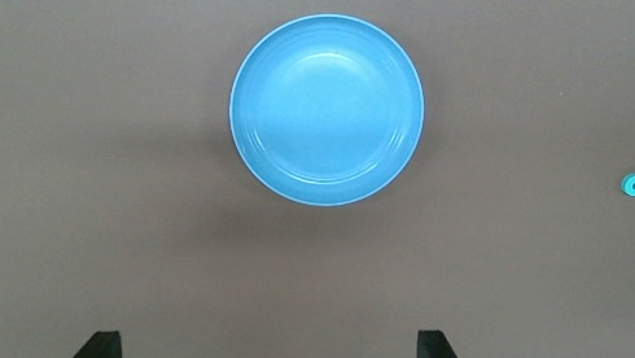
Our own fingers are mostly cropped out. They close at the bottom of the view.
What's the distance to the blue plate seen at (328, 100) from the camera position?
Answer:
52.6 cm
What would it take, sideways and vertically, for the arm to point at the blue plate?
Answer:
right by 3.7 cm, up by 8.3 cm
